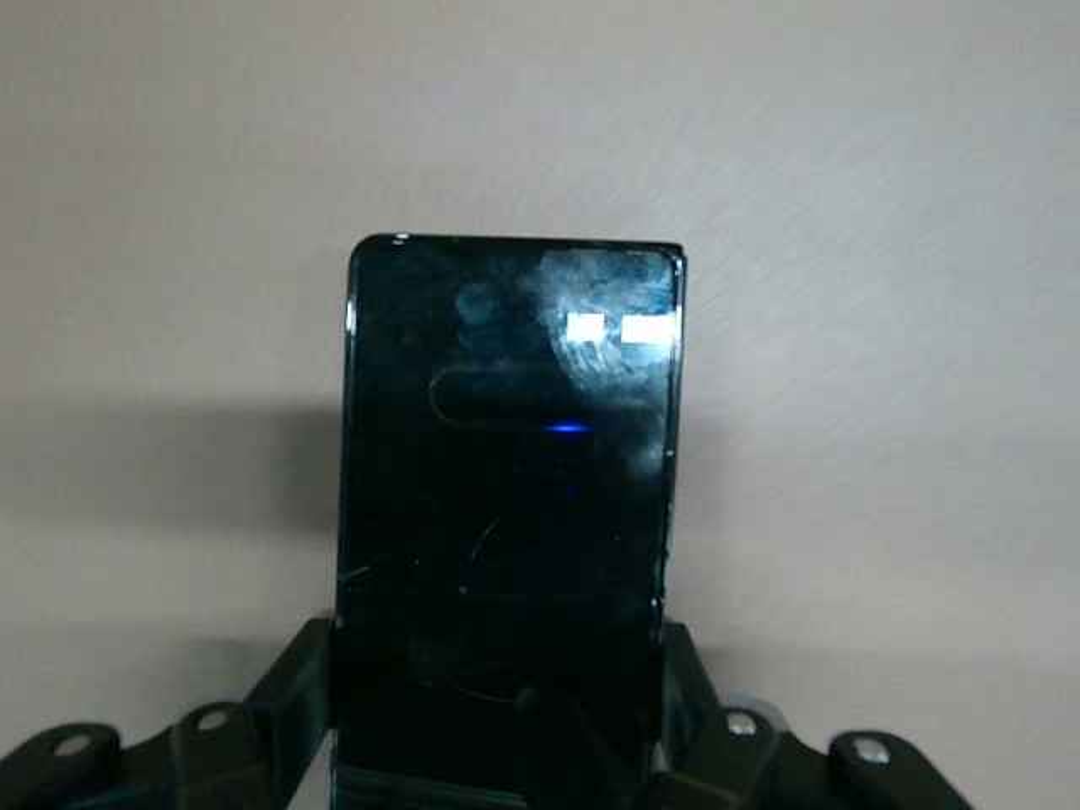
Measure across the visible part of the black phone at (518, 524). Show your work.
True span ≈ 6.4 cm
Edge pixels: (339, 518), (668, 530)
Span in pixels = √((668 - 339)² + (530 - 518)²) = 329 px
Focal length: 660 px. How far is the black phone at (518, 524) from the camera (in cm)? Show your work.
Distance from the camera = focal length × true span / span in pixels = 660 × 6.4 / 329 = 12.8 cm
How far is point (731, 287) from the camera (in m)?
0.151
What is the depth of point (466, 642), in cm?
12.7
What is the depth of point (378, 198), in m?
0.152
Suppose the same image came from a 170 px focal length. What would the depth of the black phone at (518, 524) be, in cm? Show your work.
Distance from the camera = focal length × true span / span in pixels = 170 × 6.4 / 329 = 3.3 cm
